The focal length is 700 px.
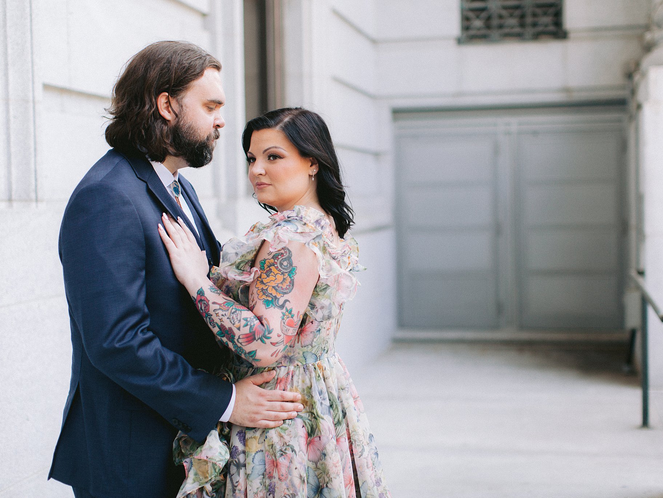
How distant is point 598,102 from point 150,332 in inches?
291

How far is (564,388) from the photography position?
6328 millimetres

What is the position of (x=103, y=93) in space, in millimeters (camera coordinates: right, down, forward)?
(-1108, -758, 3410)

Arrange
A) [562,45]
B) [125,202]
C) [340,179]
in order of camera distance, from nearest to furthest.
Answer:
[125,202] → [340,179] → [562,45]

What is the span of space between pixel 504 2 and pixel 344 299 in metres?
6.90

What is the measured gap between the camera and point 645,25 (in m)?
7.61

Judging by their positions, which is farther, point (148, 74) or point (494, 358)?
point (494, 358)

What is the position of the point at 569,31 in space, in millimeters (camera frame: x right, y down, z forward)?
(2674, -2439, 7792)

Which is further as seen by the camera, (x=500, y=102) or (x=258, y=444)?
(x=500, y=102)

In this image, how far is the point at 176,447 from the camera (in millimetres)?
1924

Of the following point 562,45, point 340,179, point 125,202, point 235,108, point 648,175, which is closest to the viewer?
point 125,202

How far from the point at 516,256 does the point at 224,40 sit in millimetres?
5036

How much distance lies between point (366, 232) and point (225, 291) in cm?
530

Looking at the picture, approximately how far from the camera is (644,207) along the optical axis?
257 inches

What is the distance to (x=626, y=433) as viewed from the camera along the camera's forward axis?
196 inches

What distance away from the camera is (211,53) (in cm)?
447

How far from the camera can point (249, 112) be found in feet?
18.7

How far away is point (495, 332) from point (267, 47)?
443 centimetres

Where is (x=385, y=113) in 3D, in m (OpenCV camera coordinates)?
(0.64, -1.62, 8.37)

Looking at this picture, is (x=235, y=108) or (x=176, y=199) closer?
(x=176, y=199)

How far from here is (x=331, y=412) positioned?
206 centimetres

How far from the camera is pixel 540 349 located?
8.05 meters

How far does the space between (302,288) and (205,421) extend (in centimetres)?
43
